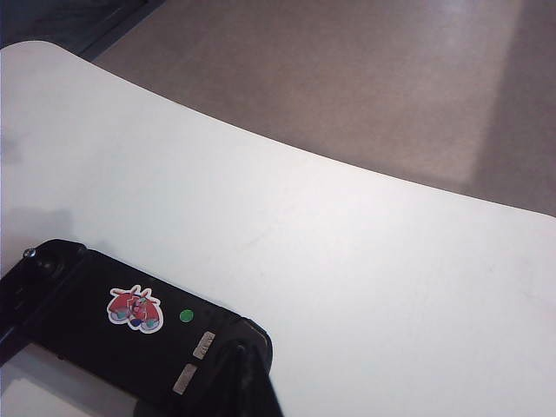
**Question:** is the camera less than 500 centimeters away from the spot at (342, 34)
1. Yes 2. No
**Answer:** 1

